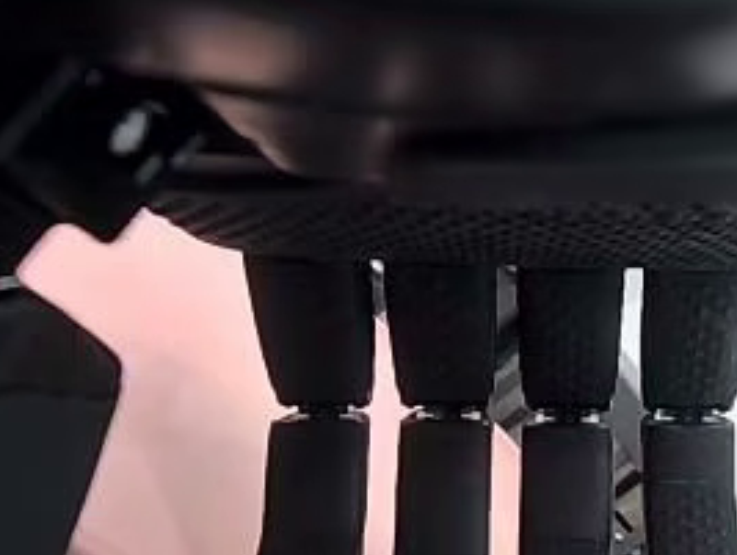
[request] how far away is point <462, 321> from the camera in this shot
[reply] Approximately 5.2 inches
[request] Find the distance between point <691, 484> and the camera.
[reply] Approximately 4.8 inches
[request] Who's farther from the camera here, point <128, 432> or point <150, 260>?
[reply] Point <150, 260>
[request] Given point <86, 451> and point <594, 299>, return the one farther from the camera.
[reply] Point <594, 299>
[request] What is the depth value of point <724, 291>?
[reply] Approximately 4.5 inches
